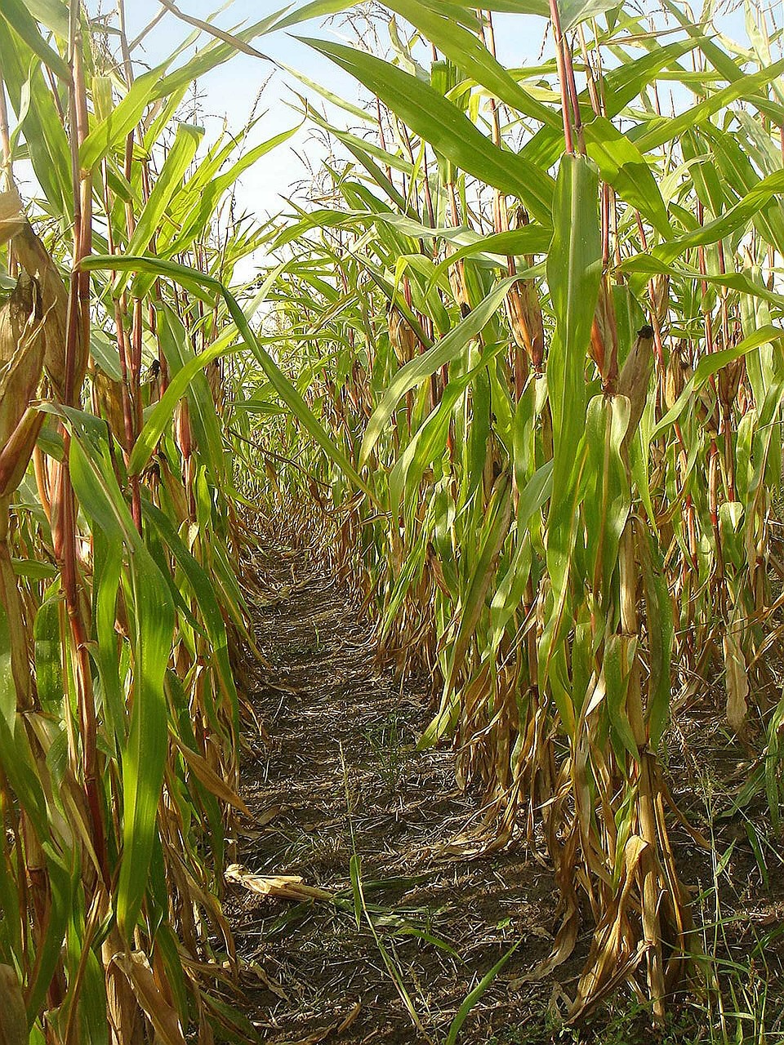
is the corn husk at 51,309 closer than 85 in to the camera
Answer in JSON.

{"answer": true}

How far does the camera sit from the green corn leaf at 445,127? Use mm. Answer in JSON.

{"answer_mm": 1851}

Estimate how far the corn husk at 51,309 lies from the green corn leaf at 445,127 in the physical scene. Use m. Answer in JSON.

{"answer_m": 0.697}

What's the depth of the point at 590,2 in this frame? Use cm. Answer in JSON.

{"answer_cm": 181.9}

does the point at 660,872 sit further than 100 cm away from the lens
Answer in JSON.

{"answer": true}

